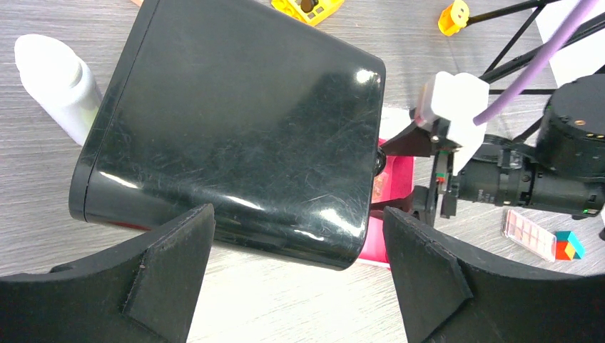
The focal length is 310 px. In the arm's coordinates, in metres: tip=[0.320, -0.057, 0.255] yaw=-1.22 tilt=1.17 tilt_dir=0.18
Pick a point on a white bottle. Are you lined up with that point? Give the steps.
White bottle: at (57, 78)
Going straight down, the gripper lands at: (267, 221)
Offset right in the picture ≈ -0.141 m
Offset up in the picture ≈ 0.100 m
Picture right, in the arm's axes = (cos(yaw), sin(yaw)) = (cos(-1.22), sin(-1.22)) = (0.344, -0.939)
Picture up, in the arm's axes = (-sin(yaw), cos(yaw)) = (0.939, 0.344)
Move = offset right × picture right + offset up × picture up = -0.141 × (0.344, -0.939) + 0.100 × (0.939, 0.344) = (0.045, 0.167) m
New position = tip + move = (0.320, -0.057) + (0.045, 0.167) = (0.365, 0.110) m
Distance to move = √(0.045² + 0.167²) = 0.173 m
Lined up (within 0.02 m)? 0.173 ≥ 0.02, so no
